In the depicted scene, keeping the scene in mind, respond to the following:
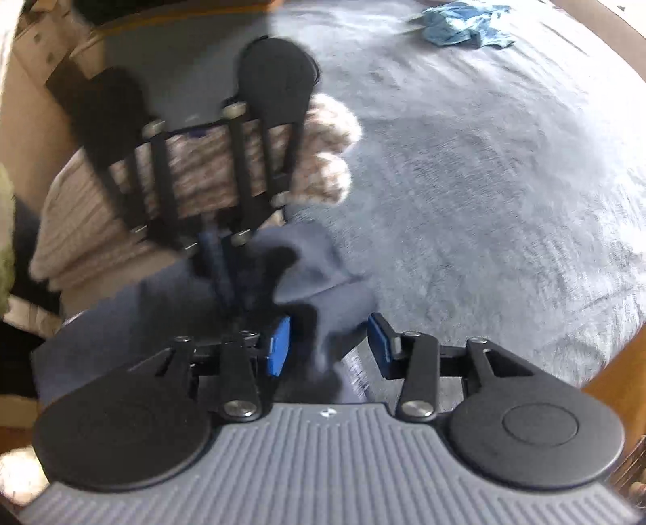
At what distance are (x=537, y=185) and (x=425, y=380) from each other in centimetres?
35.7

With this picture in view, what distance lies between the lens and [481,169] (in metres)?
0.319

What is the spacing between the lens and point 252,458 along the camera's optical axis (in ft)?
0.149

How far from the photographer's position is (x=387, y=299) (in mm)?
291

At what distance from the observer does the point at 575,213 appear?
286 millimetres

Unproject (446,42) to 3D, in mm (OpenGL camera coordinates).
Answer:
(228, 407, -438)

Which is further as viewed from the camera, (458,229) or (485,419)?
(458,229)

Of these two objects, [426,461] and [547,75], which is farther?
[547,75]

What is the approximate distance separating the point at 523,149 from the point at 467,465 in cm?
41.2

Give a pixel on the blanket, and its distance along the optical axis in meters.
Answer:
[504,181], 0.310 meters

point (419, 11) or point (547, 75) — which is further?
point (419, 11)

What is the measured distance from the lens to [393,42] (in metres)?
0.455

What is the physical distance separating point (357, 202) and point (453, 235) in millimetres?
110

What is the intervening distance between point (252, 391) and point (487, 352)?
0.066m

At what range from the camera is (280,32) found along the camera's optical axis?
514 mm

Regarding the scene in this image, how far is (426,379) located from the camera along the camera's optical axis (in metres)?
0.067

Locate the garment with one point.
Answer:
(318,275)

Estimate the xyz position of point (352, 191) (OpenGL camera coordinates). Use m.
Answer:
(0.027, 0.071, -0.330)

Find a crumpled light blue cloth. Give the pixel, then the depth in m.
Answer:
(464, 24), 0.439 m

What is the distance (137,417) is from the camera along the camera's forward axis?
48mm
